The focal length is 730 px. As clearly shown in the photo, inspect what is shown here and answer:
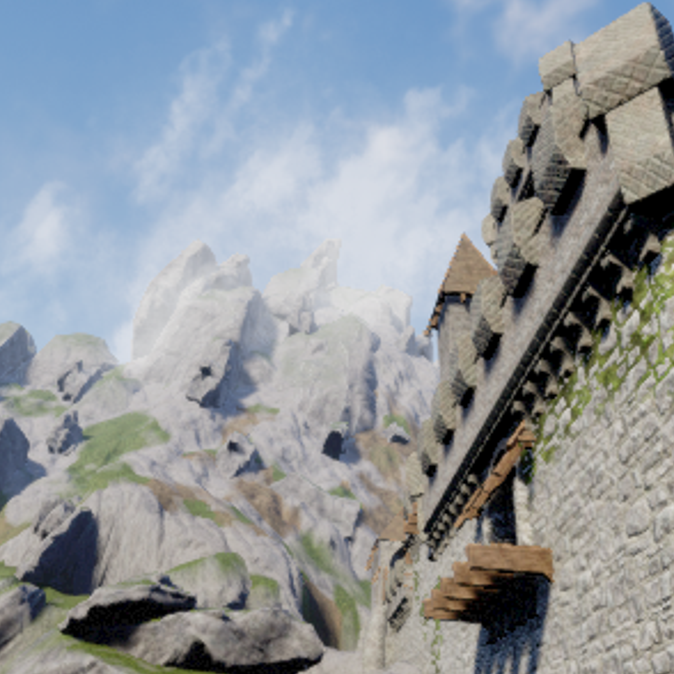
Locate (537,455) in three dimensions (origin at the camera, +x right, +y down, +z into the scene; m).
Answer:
(4.68, 3.00, 18.80)

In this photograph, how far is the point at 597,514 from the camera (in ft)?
49.2

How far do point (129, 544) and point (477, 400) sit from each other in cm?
6078

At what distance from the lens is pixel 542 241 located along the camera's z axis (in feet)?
59.9

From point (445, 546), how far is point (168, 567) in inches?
1966

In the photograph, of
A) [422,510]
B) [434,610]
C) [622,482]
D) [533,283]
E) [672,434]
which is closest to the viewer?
[672,434]

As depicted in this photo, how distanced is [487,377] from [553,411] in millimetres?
4423

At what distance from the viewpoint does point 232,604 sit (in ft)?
213

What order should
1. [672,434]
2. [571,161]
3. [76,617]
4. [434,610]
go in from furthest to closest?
[76,617], [434,610], [571,161], [672,434]

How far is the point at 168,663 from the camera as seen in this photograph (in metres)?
47.9

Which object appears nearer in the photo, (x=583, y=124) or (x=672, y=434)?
(x=672, y=434)

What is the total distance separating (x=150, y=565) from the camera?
236 ft

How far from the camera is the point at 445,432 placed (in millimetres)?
26165

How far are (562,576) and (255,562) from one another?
6096 cm

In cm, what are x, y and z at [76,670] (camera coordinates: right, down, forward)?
(-1686, 2174, 4367)

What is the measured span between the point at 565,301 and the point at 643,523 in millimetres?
5221

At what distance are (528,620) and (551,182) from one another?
10230mm

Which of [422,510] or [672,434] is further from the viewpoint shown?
[422,510]

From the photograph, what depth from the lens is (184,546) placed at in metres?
73.2

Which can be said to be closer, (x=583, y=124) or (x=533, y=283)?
(x=583, y=124)

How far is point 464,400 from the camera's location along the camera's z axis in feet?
79.0

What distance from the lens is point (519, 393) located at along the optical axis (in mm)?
19522

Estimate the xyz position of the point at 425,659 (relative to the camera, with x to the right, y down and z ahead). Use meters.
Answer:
(5.64, 22.05, 49.74)
